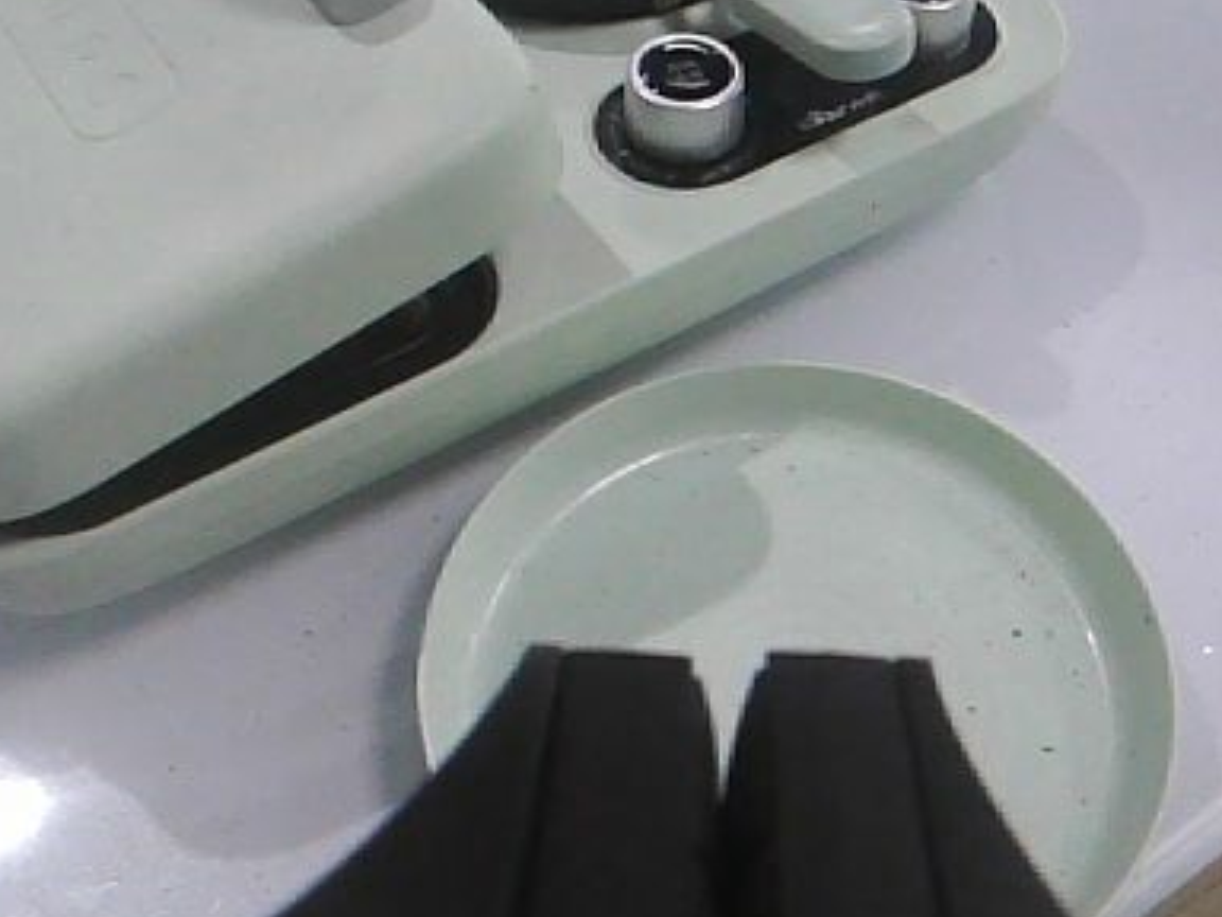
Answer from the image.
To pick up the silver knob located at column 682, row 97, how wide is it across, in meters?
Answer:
Probably around 0.032 meters.
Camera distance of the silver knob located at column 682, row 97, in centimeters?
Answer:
Close to 42.9 centimeters.
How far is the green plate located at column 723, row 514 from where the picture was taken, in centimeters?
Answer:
It's roughly 42.5 centimeters from the lens.
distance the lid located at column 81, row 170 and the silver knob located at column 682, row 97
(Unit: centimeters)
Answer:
Approximately 15.7 centimeters.
